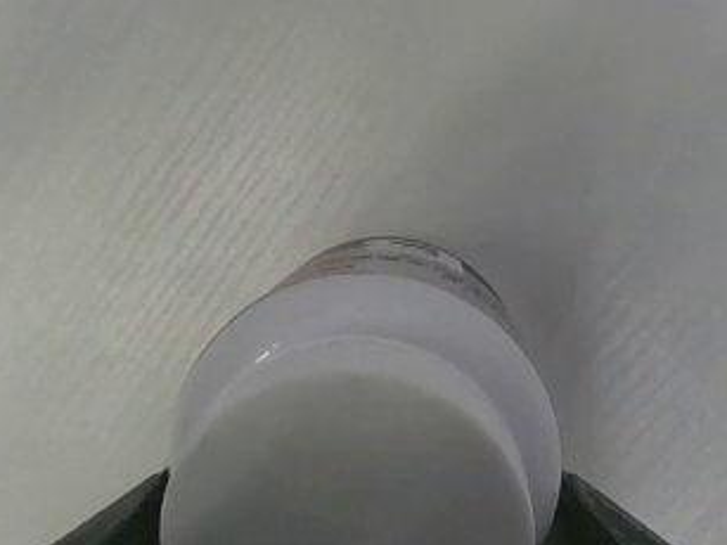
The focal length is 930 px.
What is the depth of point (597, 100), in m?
0.166
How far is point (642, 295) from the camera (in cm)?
17.3
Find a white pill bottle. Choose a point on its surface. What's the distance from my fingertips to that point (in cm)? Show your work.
Where the fingertips would meet: pixel (365, 494), depth ≈ 14.9 cm
White pill bottle: pixel (358, 503), depth ≈ 9.5 cm
Forward = object depth − fingertip depth = 9.5 − 14.9 = -5.4 cm
Right of the fingertips ≈ 0.1 cm
Down from the fingertips ≈ -0.6 cm
Total distance = √(forward² + right² + down²) = √((-5.4)² + 0.1² + (-0.6)²) = 5.4 cm
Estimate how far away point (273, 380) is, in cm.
9.4
